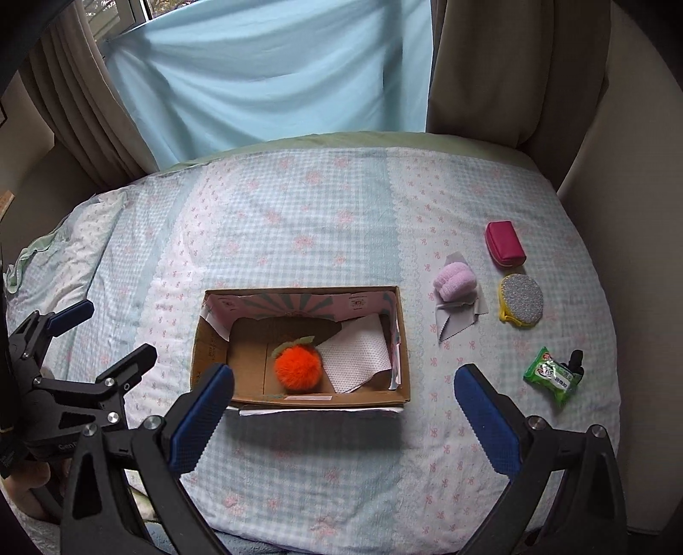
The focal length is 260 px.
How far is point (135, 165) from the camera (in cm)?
78.0
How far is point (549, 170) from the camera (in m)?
0.653
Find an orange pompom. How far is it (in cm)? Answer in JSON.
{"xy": [297, 366], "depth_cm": 37.6}
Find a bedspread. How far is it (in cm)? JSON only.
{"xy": [325, 482], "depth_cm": 33.7}
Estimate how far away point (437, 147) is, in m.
0.645
